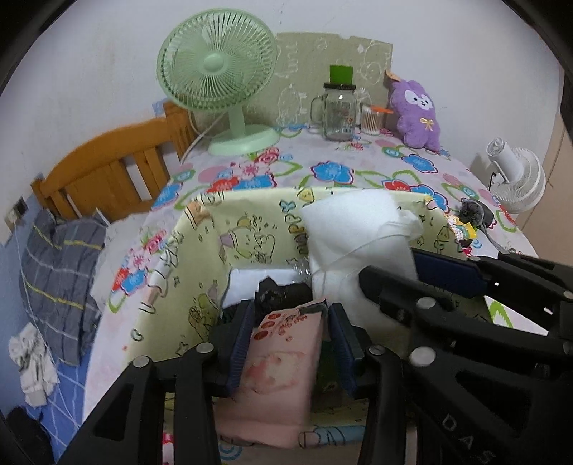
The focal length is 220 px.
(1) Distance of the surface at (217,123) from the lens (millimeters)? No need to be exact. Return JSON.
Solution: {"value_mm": 516}
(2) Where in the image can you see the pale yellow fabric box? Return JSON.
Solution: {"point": [200, 258]}
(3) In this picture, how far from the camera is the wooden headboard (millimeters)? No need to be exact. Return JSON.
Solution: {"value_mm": 542}
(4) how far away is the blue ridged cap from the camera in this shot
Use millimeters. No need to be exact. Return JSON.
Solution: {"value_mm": null}
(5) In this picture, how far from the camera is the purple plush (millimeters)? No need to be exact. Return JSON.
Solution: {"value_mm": 408}
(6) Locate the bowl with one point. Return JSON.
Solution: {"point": null}
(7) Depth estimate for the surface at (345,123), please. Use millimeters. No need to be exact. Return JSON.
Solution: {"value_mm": 423}
